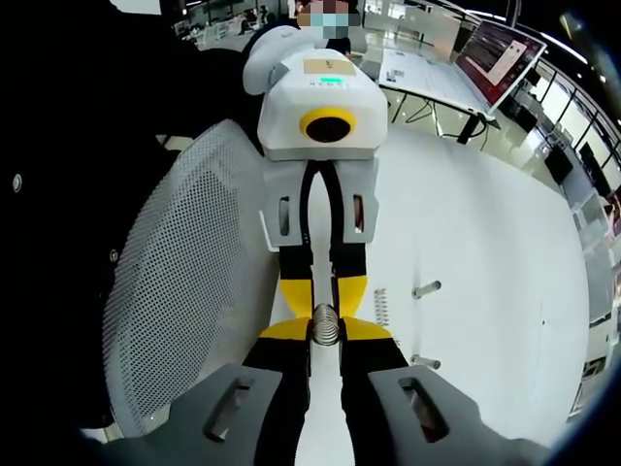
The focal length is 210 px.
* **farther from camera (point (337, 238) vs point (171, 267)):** point (171, 267)
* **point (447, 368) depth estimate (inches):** 8.1
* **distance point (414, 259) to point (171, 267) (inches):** 12.5
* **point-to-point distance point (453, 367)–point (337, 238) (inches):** 11.0
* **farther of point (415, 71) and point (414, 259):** point (415, 71)
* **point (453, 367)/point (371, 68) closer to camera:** point (453, 367)
